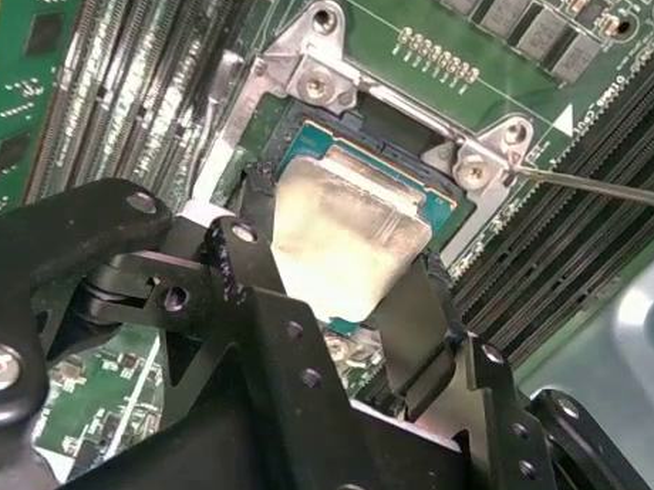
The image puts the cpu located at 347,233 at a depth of 0.145 meters.
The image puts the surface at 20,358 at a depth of 0.061 meters.
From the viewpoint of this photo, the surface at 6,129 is 0.120 meters away.
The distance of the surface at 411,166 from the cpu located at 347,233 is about 0.024 meters.
